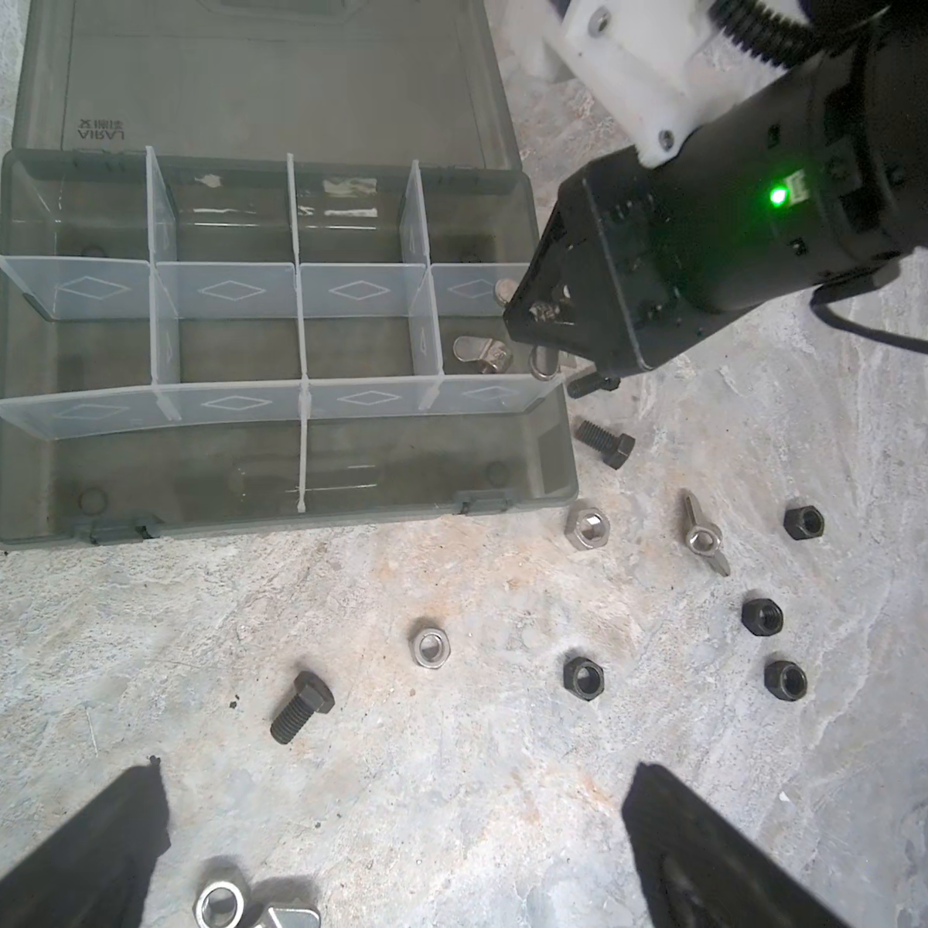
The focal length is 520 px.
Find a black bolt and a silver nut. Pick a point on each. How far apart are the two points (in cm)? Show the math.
Black bolt: at (310, 701), depth ~ 27.3 cm
Silver nut: at (588, 527), depth ~ 33.7 cm
Difference across the image ~ 18.8 cm
Depth difference = 33.7 - 27.3 = 6.4 cm
Total distance = sqrt(difference across the image**2 + depth difference**2) = sqrt(18.8**2 + 6.4**2) = 19.9 cm
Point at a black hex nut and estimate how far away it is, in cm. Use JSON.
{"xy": [800, 520], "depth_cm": 35.5}
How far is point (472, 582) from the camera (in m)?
0.32
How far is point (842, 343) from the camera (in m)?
0.40
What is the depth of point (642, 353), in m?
0.19
